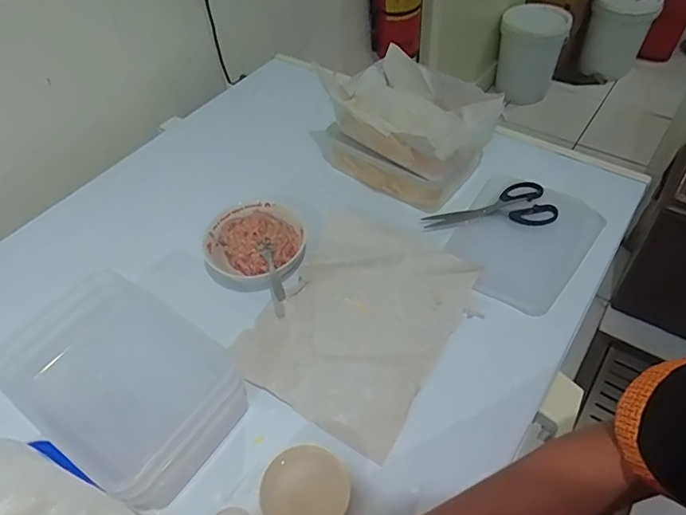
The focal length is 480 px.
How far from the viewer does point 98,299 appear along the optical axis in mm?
583

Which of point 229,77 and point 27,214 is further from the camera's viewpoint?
point 229,77

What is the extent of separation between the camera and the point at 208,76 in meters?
1.070

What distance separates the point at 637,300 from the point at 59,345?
4.878 feet

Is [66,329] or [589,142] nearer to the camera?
[66,329]

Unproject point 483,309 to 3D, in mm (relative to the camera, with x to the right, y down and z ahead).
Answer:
(187, 70, 644)

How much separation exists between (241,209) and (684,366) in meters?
0.579

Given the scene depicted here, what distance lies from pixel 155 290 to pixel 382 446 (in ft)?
1.228

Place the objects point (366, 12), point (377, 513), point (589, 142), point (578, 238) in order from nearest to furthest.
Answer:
point (377, 513)
point (578, 238)
point (366, 12)
point (589, 142)

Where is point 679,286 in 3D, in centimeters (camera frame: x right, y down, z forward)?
(94.6, 8.2, 135.9)

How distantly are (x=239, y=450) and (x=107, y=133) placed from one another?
2.180ft

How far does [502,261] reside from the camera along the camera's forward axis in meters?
0.656

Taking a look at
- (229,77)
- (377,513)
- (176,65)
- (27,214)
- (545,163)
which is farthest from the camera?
(229,77)

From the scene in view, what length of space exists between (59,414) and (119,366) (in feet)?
0.250

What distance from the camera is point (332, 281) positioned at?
684 mm

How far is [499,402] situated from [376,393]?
14.7 cm

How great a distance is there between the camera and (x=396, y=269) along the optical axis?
2.221 ft

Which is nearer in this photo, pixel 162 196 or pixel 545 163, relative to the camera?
pixel 545 163

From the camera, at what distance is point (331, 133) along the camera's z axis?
80.6 cm

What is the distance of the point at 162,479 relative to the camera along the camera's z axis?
0.490m

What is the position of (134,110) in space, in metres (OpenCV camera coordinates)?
(-0.404, -0.285, 0.936)

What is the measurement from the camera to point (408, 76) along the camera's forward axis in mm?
819

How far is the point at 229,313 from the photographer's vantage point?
66.7cm
